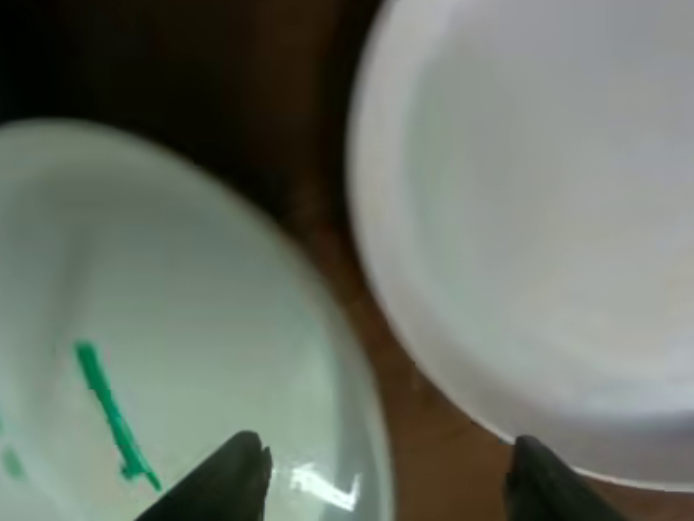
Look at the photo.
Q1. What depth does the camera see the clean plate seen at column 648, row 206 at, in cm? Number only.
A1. 16.5

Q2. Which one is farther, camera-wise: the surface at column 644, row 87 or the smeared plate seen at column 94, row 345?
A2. smeared plate seen at column 94, row 345

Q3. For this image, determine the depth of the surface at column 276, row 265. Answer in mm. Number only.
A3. 182

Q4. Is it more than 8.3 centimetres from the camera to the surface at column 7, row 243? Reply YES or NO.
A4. YES

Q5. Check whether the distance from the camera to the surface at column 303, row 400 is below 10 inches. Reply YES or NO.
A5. YES

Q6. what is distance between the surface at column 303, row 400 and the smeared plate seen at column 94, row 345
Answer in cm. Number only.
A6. 8.1

